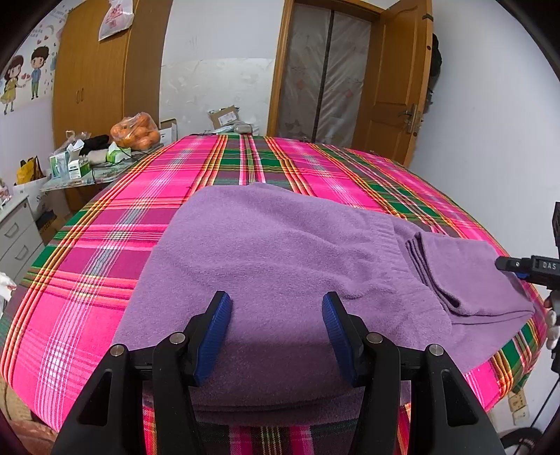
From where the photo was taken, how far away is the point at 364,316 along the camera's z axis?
0.11m

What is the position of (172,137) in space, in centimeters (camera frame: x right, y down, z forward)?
(-86.4, -84.2, 145.9)

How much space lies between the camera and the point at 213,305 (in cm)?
9.9

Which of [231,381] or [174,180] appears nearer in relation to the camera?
[231,381]

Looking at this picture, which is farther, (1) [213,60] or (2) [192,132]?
(2) [192,132]

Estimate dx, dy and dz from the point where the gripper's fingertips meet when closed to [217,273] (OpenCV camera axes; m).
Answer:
(-0.038, -0.014, -0.002)

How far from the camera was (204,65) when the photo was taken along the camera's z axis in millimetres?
1228

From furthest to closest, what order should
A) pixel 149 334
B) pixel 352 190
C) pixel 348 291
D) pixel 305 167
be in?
1. pixel 305 167
2. pixel 352 190
3. pixel 348 291
4. pixel 149 334

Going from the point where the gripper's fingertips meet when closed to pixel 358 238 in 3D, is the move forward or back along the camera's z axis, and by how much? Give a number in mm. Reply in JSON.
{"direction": "forward", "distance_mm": 38}

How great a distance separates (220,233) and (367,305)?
0.375 ft

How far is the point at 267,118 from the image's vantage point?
155.9 centimetres

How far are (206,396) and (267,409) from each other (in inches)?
1.12

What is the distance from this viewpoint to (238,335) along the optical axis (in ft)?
0.33

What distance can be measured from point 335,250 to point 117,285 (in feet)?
0.56

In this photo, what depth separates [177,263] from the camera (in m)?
0.13

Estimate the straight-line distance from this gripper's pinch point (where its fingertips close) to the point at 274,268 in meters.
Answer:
0.02

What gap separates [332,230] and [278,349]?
0.11 meters

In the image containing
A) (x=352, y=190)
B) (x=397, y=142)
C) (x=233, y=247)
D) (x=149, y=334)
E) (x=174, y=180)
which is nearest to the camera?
(x=149, y=334)

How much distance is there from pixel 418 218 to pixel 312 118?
6.194 ft

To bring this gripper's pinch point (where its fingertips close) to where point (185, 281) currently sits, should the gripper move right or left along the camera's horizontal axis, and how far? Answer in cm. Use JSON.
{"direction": "left", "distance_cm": 5.7}

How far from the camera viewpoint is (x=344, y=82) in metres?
1.58

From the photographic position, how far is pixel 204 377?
2.56 inches

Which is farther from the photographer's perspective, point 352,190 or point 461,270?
point 352,190

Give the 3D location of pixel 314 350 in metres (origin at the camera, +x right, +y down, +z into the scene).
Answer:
(0.018, 0.055, 0.098)

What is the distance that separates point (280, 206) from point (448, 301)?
167mm

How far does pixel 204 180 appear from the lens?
11.78 inches

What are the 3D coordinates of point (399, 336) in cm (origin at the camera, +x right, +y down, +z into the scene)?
(6.6, 5.2, 9.6)
